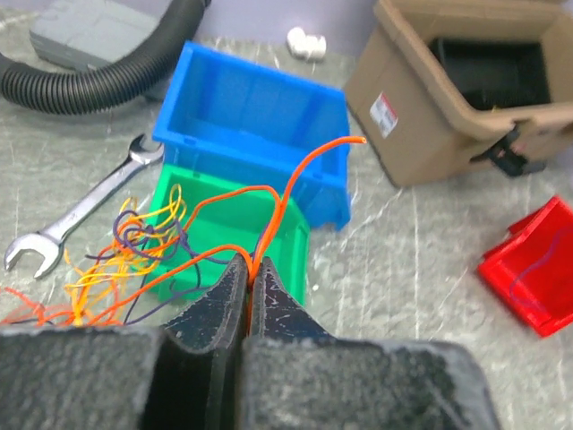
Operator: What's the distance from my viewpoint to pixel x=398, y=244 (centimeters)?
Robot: About 54.6 centimeters.
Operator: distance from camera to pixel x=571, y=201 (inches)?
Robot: About 29.0 inches.
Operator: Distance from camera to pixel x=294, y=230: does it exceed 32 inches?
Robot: No.
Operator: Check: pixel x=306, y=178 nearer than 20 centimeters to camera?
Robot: No.
